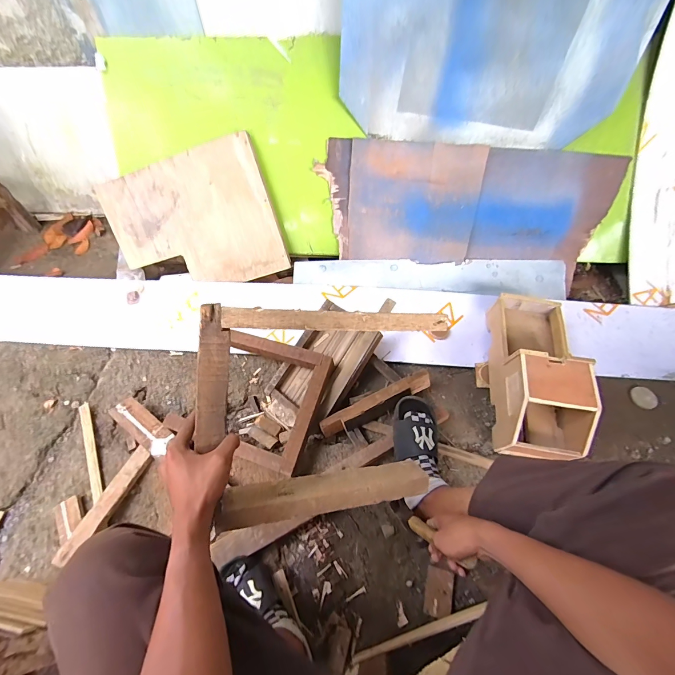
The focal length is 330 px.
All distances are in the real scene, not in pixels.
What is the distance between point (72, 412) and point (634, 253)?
1709 mm

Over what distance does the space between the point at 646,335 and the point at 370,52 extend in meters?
1.08

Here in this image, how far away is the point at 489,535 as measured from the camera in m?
0.45

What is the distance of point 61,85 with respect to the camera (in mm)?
1098

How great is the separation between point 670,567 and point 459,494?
319 millimetres

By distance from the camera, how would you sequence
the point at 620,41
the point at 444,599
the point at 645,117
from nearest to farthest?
the point at 444,599 < the point at 620,41 < the point at 645,117

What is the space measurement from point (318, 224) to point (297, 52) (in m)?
0.44

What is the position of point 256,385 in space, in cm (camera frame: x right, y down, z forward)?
(-23.7, 14.1, 97.5)

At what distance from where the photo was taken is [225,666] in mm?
319

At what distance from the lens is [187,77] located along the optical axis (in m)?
0.94

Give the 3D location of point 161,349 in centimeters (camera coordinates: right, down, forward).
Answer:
(-53.4, 3.6, 101.8)

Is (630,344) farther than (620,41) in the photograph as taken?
Yes

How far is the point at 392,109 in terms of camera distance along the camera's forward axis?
2.989 ft

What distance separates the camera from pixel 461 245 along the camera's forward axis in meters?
1.01

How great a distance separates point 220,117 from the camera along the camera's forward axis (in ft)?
3.23

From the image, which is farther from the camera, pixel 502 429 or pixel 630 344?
pixel 630 344

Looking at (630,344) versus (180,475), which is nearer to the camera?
(180,475)

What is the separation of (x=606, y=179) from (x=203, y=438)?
47.65 inches

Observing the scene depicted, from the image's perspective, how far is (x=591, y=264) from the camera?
1.08 metres

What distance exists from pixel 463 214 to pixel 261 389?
789 millimetres

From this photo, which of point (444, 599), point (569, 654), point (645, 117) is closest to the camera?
point (569, 654)

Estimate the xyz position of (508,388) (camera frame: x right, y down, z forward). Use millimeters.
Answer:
(404, 119, 791)

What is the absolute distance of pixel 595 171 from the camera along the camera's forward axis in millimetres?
937
